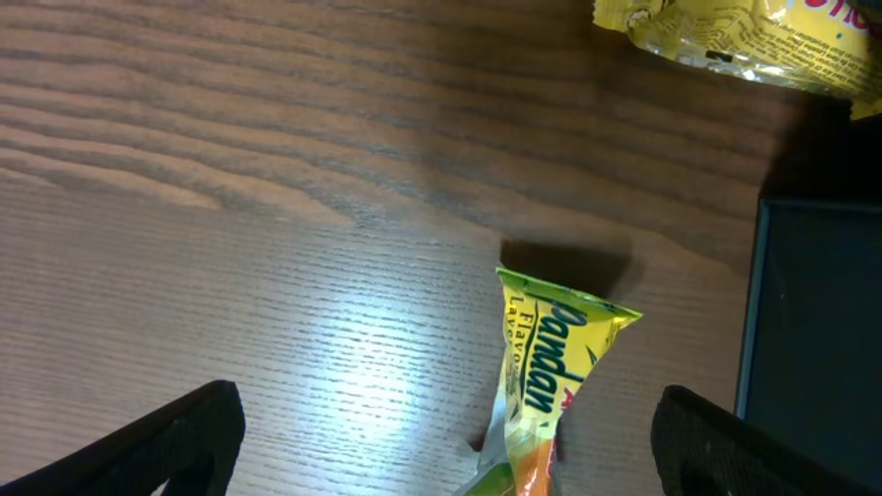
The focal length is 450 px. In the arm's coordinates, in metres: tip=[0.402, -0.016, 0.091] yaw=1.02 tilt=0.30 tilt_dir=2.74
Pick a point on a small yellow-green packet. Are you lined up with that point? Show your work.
Small yellow-green packet: at (797, 43)
Going straight down, the gripper lands at: (452, 288)
Error right in the picture ≈ 0.115 m
Error up in the picture ≈ 0.094 m
Picture right, in the arm's axes = (cos(yaw), sin(yaw)) = (cos(1.02), sin(1.02)) = (0.523, 0.852)
Picture up, in the arm's axes = (-sin(yaw), cos(yaw)) = (-0.852, 0.523)
Move = error right · picture right + error up · picture up = 0.115 · (0.523, 0.852) + 0.094 · (-0.852, 0.523) = (-0.020, 0.147) m
Goal = tip + move = (0.402, -0.016) + (-0.020, 0.147) = (0.382, 0.131) m
Length of the move = √((-0.020)² + 0.147²) = 0.148 m
Lined up (within 0.02 m)? 0.148 ≥ 0.02, so no
